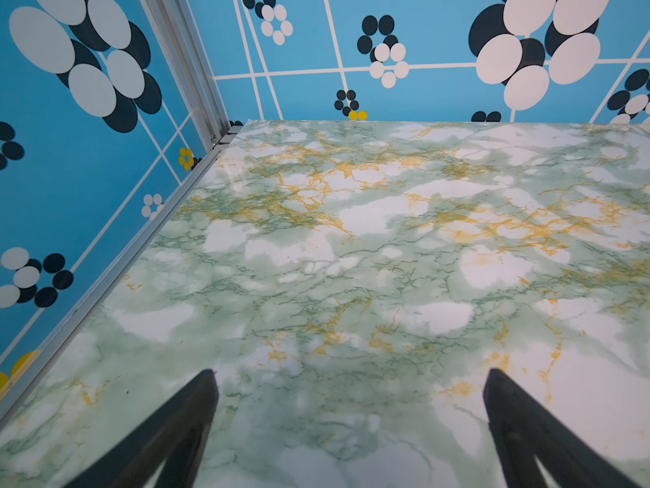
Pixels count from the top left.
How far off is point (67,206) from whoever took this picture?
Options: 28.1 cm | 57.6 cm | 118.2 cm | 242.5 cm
28.1 cm
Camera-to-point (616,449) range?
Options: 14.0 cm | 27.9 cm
14.0 cm
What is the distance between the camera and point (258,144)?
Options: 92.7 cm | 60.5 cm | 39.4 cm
39.4 cm
